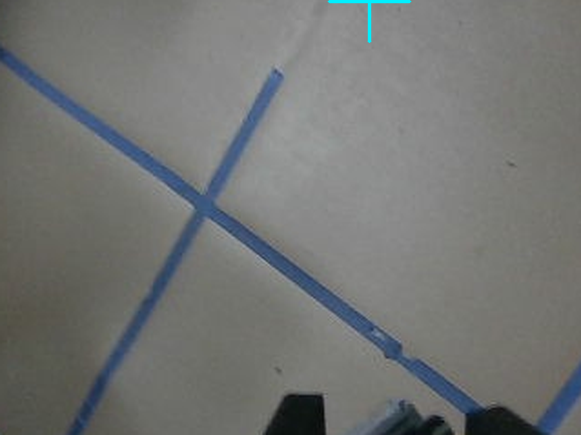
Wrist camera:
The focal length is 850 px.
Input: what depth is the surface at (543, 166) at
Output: 0.457 metres
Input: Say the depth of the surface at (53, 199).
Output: 0.615 metres
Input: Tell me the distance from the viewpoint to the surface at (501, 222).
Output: 0.471 metres
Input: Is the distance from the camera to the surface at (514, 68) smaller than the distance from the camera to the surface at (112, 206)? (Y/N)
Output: Y
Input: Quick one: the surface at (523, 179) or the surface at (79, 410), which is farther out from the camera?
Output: the surface at (79, 410)
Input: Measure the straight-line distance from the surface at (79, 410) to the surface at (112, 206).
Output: 0.146 metres
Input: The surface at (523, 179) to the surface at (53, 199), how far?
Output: 0.334 metres
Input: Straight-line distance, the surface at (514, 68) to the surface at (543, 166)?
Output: 0.057 metres
